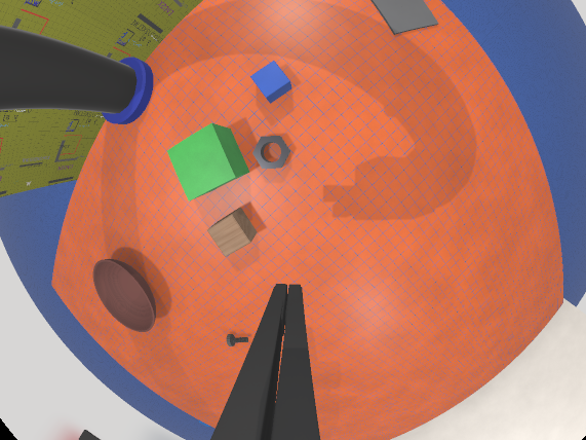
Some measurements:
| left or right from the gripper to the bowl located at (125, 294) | left |
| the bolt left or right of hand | left |
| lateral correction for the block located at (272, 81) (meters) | left: 0.021 |
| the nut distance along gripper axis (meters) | 0.108 |
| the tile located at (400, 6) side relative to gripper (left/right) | right |
